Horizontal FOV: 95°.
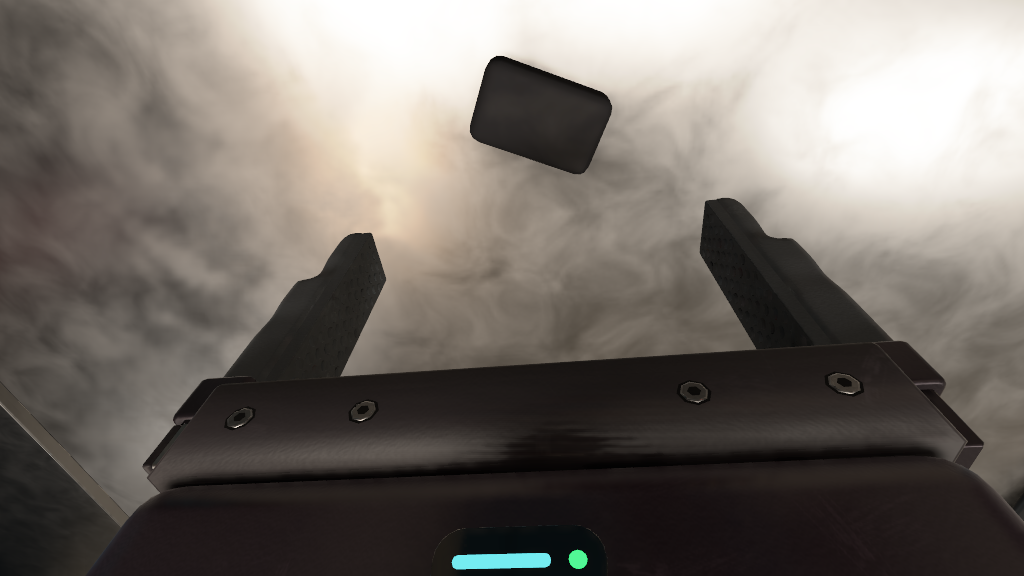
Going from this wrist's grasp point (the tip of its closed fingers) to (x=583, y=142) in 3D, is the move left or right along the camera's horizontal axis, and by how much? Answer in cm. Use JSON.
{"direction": "right", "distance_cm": 3.6}

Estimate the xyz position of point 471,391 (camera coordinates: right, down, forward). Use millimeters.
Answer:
(-6, 16, 75)

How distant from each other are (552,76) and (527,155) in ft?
0.156

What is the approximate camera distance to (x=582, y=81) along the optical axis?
0.976 feet

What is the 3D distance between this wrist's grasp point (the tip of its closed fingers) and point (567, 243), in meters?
0.201

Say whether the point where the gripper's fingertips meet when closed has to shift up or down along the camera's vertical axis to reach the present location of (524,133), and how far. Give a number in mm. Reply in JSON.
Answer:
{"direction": "up", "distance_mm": 78}

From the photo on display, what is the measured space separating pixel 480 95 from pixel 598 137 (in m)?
0.075

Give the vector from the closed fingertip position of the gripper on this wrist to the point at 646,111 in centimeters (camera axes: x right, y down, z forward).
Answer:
(7.9, -9.8, 14.2)

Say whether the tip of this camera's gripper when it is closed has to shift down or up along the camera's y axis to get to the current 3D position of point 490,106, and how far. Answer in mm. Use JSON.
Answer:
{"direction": "up", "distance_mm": 92}

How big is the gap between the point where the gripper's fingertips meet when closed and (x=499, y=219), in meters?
0.193

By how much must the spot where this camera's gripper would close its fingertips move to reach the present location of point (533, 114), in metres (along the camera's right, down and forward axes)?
(0.005, -0.088, 0.118)

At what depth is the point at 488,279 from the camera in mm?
381

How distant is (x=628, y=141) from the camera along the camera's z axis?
31.6cm

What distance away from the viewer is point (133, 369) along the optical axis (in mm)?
458

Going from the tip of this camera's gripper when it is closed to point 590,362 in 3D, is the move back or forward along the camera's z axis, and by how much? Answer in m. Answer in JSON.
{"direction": "back", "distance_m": 0.086}

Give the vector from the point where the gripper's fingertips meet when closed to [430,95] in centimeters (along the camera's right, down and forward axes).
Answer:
(-6.1, -10.9, 14.4)

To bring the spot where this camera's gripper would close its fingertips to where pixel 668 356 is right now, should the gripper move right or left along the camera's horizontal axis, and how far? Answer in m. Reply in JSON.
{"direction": "right", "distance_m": 0.017}

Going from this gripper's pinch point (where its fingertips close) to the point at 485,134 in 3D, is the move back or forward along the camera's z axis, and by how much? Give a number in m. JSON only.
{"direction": "forward", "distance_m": 0.126}

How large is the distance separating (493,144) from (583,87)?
6.4 cm

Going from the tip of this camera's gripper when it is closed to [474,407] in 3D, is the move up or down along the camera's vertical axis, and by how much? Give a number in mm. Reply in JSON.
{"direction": "down", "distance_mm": 34}
